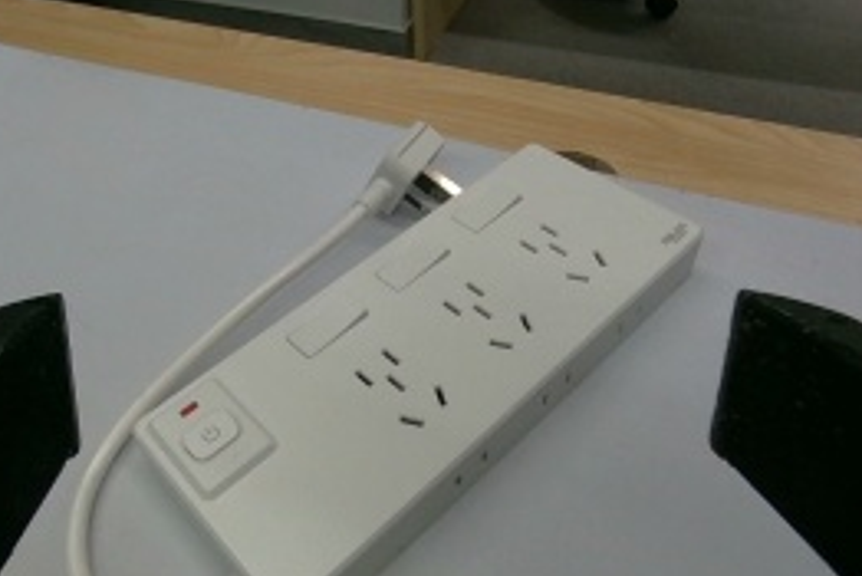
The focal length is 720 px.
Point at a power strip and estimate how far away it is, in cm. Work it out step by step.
Pixel: (458, 357)
Endpoints: (347, 274), (507, 448)
Apparent size = sqrt((507 - 347)^2 + (448 - 274)^2) = 236 px
Actual size: about 8.7 cm
Distance from the camera = focal length * actual size / apparent size = 720 * 8.7 / 236 = 26.5 cm
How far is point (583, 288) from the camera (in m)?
0.263
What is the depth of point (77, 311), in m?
0.314
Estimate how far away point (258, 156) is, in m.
0.378
